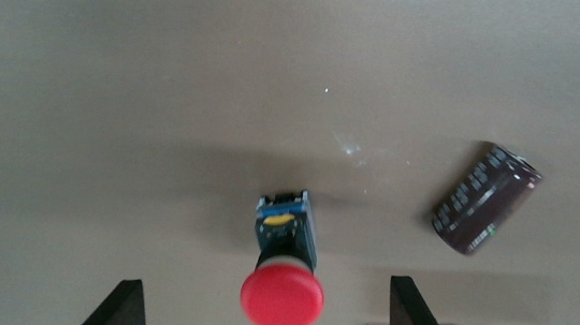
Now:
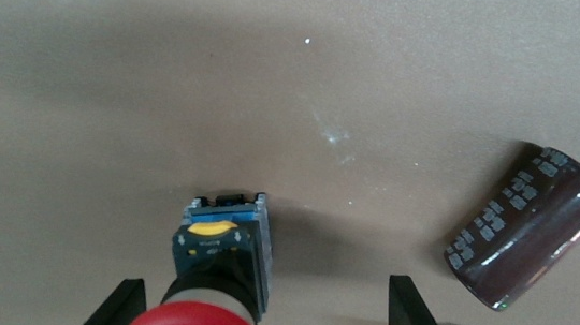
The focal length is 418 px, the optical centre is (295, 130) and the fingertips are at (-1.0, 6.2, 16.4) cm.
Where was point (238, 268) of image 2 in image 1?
[298, 242]
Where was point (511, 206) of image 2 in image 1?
[472, 187]
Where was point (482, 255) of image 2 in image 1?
[455, 221]
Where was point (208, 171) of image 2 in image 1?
[267, 179]
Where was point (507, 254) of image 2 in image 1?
[471, 220]
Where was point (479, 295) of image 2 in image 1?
[455, 248]
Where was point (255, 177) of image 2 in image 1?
[299, 180]
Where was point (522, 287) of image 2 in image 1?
[482, 241]
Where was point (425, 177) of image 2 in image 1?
[415, 170]
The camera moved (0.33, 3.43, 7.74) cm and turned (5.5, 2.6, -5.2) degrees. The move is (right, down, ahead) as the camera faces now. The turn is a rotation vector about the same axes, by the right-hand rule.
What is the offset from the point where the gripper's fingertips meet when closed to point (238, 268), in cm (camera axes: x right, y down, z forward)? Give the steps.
Same point in image 1: (298, 242)
Lens distortion: small
Corrected for the turn = (298, 242) rotated by (-5.5, -2.6, 5.2) degrees = (266, 285)
Disparity in x = 266 − 238 = 28 px
Pixels from centre = 266 − 295 = -29 px
Depth = (focal length × move right − pixels from centre × move ahead) ÷ disparity = (418 × 0.33 − (-29) × 7.74) ÷ 28 = (137.94 − (-224.46)) ÷ 28 = 362.4 ÷ 28 = 12.9 cm
Right of the camera = (x − centre x) × depth ÷ focal length = (238 − 295) × 12.9 ÷ 418 = -1.8 cm
Down from the camera = (y − centre y) × depth ÷ focal length = (268 − 130) × 12.9 ÷ 418 = 4.3 cm
Offset = (right, down, depth) − fingertips = (-1.8, 4.3, 12.9) − (-1.0, 6.2, 16.4) = (-0.8, -1.9, -3.5) cm
Would closing now pinch that exact spot? no
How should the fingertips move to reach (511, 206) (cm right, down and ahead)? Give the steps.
Same point in image 1: (472, 187)
Lens distortion: small
Corrected for the turn = (472, 187) rotated by (-5.5, -2.6, 5.2) degrees = (446, 242)
Disparity in x = 446 − 511 = -65 px
Pixels from centre = 446 − 295 = 151 px
Depth = (focal length × move right − pixels from centre × move ahead) ÷ disparity = (418 × 0.33 − 151 × 7.74) ÷ (-65) = (137.94 − 1168.74) ÷ (-65) = -1030.8 ÷ (-65) = 15.9 cm
Right of the camera = (x − centre x) × depth ÷ focal length = (511 − 295) × 15.9 ÷ 418 = 8.2 cm
Down from the camera = (y − centre y) × depth ÷ focal length = (206 − 130) × 15.9 ÷ 418 = 2.9 cm
Offset = (right, down, depth) − fingertips = (8.2, 2.9, 15.9) − (-1.0, 6.2, 16.4) = (9.2, -3.3, -0.5) cm
Would closing now pinch that exact spot? no
